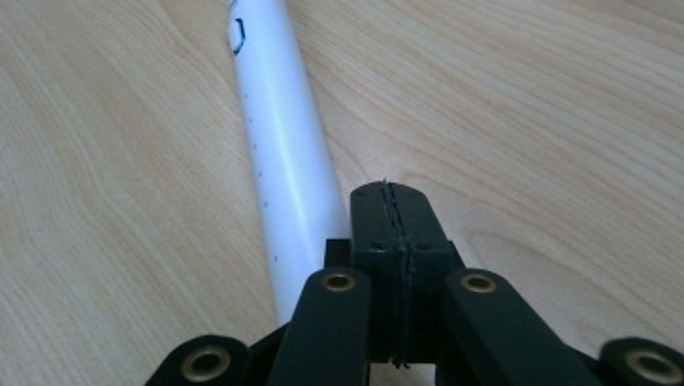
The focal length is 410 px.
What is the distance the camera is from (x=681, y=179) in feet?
0.412

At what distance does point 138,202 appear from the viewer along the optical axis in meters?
0.146

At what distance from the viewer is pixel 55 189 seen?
5.99 inches

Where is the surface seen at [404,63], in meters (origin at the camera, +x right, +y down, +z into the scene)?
(0.024, -0.051, 0.158)

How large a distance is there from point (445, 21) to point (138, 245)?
14.3 centimetres

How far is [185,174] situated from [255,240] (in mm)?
38

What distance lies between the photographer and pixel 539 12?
0.529 ft

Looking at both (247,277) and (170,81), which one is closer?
(247,277)

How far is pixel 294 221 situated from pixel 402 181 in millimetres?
44

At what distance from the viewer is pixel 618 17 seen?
0.510 ft

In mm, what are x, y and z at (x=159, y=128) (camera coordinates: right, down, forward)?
(-70, -25, 158)

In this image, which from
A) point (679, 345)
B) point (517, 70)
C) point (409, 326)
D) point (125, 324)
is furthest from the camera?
point (517, 70)

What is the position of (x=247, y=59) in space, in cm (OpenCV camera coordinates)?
(-3.5, -4.9, 15.1)

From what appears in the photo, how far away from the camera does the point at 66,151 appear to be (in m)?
0.159

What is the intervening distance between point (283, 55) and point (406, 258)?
10.2 cm

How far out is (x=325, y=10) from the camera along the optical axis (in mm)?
175

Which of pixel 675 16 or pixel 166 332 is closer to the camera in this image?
pixel 166 332

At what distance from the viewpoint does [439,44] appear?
0.525 feet

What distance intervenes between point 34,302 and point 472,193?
0.146 metres

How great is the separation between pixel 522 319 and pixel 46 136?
7.16 inches

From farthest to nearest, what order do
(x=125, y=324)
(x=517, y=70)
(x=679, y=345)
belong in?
(x=517, y=70)
(x=125, y=324)
(x=679, y=345)

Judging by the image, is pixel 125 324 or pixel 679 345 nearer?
pixel 679 345

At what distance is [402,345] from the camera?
78 millimetres
